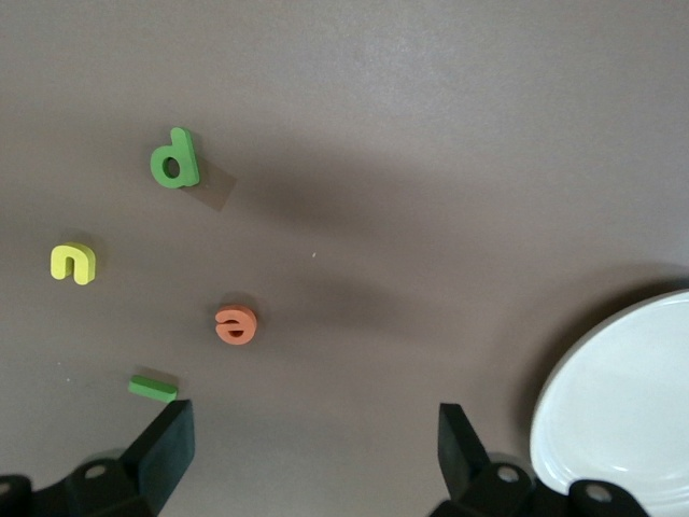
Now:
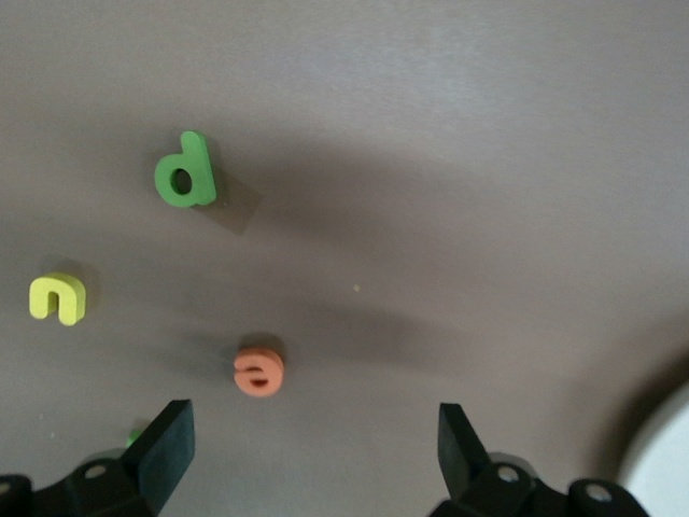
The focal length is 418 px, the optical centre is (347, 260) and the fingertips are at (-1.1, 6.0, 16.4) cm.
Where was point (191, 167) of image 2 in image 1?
[179, 156]
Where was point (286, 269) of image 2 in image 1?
[258, 240]
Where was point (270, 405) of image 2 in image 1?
[245, 352]
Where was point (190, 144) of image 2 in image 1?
[177, 138]
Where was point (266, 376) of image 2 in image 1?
[242, 328]
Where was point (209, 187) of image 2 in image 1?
[193, 173]
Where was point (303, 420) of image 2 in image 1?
[273, 366]
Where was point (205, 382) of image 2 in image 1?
[192, 333]
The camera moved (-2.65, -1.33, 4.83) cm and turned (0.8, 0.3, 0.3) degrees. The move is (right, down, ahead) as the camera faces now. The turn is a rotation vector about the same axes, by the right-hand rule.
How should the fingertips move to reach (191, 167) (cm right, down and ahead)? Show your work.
In image 1: (179, 156)
Lens distortion: small
With the camera's turn undone = (179, 156) rotated by (-0.8, -0.3, -0.3) degrees = (176, 163)
Disparity in x = 176 - 191 = -15 px
Pixels from centre = 176 - 347 = -171 px
Depth = (focal length * move right - pixels from centre * move ahead) / disparity = (418 * (-2.65) - (-171) * 4.83) / (-15) = (-1107.7 - (-825.93)) / (-15) = -281.77 / (-15) = 18.8 cm
Right of the camera = (x - centre x) * depth / focal length = (191 - 347) * 18.8 / 418 = -7.0 cm
Down from the camera = (y - centre y) * depth / focal length = (167 - 260) * 18.8 / 418 = -4.2 cm
From the fingertips = (right, down, depth) - fingertips = (-7.0, -4.2, 18.8) - (-1.1, 6.0, 16.4) = (-5.9, -10.2, 2.4) cm
If I closed now, would that point be between the fingertips? no
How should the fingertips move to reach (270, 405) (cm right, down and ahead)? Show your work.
In image 1: (245, 352)
Lens distortion: small
With the camera's turn undone = (245, 352) rotated by (-0.8, -0.3, -0.3) degrees = (243, 359)
Disparity in y = 359 - 405 = -46 px
Pixels from centre = 359 - 260 = 99 px
Depth = (focal length * move down - pixels from centre * move ahead) / disparity = (418 * (-1.33) - 99 * 4.83) / (-46) = (-555.94 - 478.17) / (-46) = -1034.11 / (-46) = 22.5 cm
Right of the camera = (x - centre x) * depth / focal length = (270 - 347) * 22.5 / 418 = -4.1 cm
Down from the camera = (y - centre y) * depth / focal length = (405 - 260) * 22.5 / 418 = 7.8 cm
From the fingertips = (right, down, depth) - fingertips = (-4.1, 7.8, 22.5) - (-1.1, 6.0, 16.4) = (-3.0, 1.8, 6.1) cm
If I closed now, would that point be between the fingertips? no
